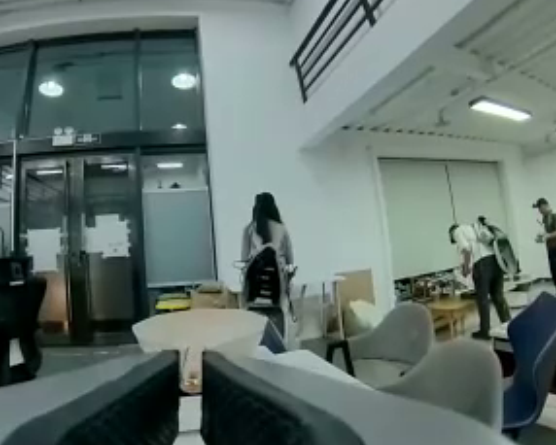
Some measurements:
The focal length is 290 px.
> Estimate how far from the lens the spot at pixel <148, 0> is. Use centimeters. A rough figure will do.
Depth: 317 cm.
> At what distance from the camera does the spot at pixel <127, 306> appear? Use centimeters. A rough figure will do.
I'd estimate 307 cm.
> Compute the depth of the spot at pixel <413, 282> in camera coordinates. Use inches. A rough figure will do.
164 in or so.
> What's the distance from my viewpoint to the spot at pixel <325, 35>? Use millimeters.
Close to 3045 mm.
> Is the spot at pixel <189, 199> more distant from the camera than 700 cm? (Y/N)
N.
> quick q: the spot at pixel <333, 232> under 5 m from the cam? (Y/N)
Y.
